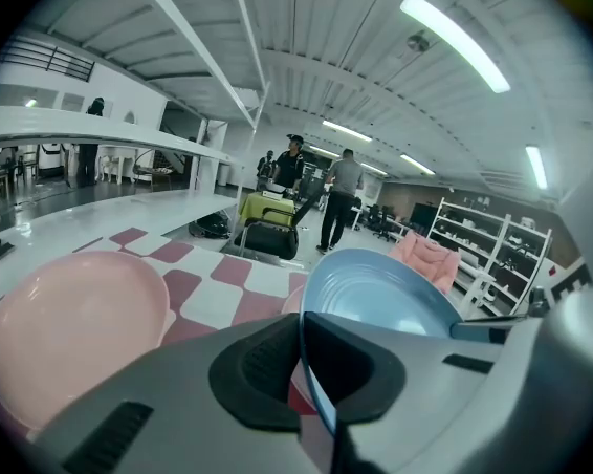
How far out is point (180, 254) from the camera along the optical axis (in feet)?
0.917

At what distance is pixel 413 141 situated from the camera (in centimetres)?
295.7

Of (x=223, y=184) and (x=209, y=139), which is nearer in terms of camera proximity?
(x=209, y=139)

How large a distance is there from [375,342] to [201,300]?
22.5cm

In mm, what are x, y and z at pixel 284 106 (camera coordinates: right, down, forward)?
(-332, -3438, 3468)

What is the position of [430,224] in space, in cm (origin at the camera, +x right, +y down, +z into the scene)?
(405.1, -37.5, 392.6)

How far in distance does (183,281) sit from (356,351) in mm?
262

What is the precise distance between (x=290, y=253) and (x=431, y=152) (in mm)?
4550

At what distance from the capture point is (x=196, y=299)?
0.646ft

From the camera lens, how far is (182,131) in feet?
11.638

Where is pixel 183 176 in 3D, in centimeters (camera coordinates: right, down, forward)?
(-315.4, -168.9, 375.0)

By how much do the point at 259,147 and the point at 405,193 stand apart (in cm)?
526.4

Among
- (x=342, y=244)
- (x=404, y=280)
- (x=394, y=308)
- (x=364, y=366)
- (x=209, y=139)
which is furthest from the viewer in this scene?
(x=342, y=244)

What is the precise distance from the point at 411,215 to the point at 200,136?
589.7 cm

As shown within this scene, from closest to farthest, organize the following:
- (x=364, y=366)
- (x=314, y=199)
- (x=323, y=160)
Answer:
(x=364, y=366), (x=314, y=199), (x=323, y=160)

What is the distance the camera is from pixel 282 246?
1.225 meters

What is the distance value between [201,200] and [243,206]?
73.7cm

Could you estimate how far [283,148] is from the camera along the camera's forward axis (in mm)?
4708

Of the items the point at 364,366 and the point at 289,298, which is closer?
the point at 364,366

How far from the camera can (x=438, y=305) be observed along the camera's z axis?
0.157 metres

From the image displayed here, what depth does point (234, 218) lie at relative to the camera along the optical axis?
181.1 centimetres

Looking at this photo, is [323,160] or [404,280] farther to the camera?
[323,160]

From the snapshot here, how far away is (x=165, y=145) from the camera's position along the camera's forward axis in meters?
0.456
